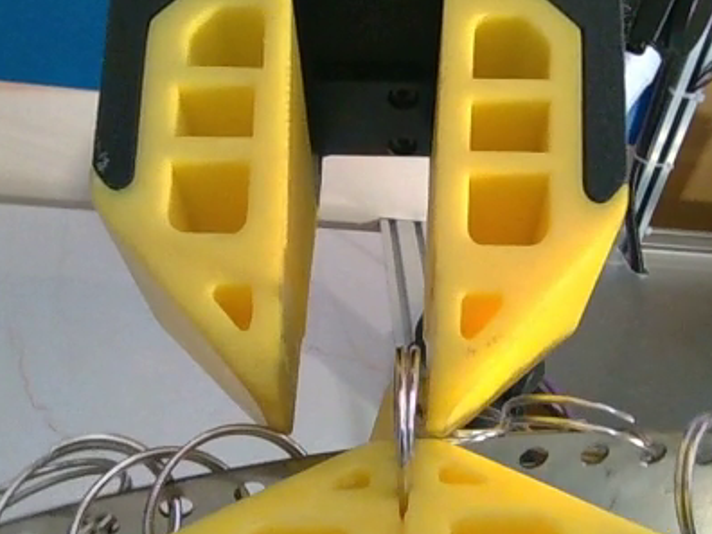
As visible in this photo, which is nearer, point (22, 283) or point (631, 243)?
point (22, 283)

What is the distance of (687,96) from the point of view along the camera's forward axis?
70.8 cm

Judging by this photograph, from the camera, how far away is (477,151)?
0.100 metres

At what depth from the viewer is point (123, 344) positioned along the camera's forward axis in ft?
2.037

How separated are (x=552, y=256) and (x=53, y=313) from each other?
625mm

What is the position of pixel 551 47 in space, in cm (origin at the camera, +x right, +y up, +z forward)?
(2.8, 3.1, 9.7)

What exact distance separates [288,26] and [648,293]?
0.741 meters

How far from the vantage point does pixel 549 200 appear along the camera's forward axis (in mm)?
92

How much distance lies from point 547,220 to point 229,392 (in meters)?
0.049

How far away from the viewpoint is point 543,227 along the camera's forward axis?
0.094m

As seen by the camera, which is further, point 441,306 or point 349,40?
point 349,40

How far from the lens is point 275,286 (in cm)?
9.1

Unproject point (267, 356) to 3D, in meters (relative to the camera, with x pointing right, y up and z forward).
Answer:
(-0.011, -0.011, 0.090)

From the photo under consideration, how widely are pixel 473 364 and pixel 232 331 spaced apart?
0.100ft

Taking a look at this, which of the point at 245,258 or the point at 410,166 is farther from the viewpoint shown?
the point at 410,166

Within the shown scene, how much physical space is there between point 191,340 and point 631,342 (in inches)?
26.44

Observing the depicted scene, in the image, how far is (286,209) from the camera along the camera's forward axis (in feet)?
0.313

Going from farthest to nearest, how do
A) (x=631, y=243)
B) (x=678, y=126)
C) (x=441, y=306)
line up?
(x=631, y=243)
(x=678, y=126)
(x=441, y=306)

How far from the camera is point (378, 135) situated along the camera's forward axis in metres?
0.153

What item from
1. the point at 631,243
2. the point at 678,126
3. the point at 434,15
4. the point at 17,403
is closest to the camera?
the point at 434,15

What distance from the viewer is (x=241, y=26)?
0.104 metres

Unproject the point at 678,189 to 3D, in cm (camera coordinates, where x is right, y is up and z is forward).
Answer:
(48.7, 11.6, 103.4)
